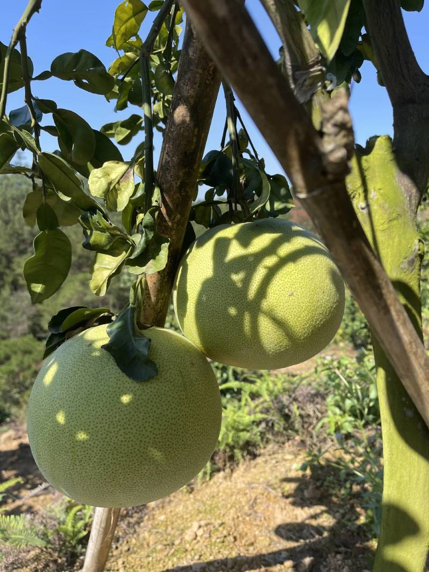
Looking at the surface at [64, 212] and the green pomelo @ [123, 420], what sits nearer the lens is the green pomelo @ [123, 420].
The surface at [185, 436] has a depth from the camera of 20.7 in.
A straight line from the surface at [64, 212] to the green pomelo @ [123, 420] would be 11.4 in long.
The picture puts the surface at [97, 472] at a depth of 20.2 in.
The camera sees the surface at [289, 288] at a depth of 21.8 in.
